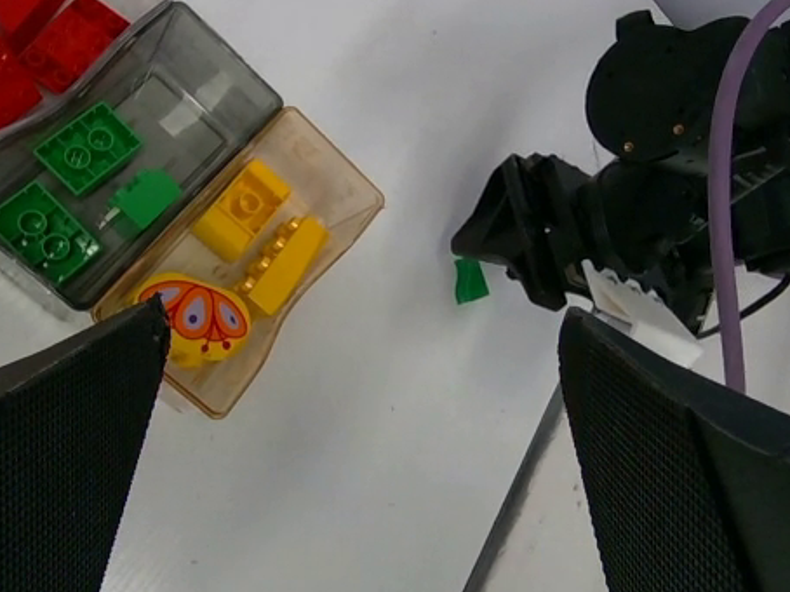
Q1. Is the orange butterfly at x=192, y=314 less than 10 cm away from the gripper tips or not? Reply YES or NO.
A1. NO.

